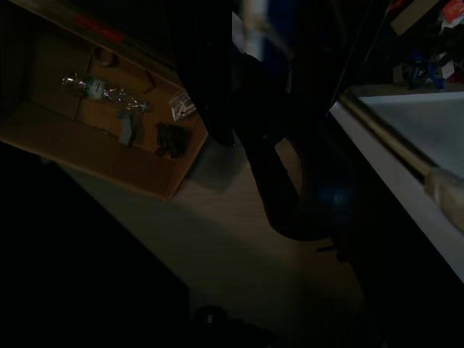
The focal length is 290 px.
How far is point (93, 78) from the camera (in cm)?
65.1
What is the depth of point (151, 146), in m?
0.75
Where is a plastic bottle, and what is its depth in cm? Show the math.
Position in the image: (96, 88)
Edges: (104, 102), (110, 82)
Size in the image = √((110 − 104)² + (102 − 82)²) = 21 px
Real size ≈ 4.9 cm
Distance from the camera = focal length × real size ÷ size in the image = 290 × 4.9 ÷ 21 = 67.7 cm
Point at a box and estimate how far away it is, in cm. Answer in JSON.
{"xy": [63, 128], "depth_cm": 67.3}
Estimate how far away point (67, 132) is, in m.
0.67
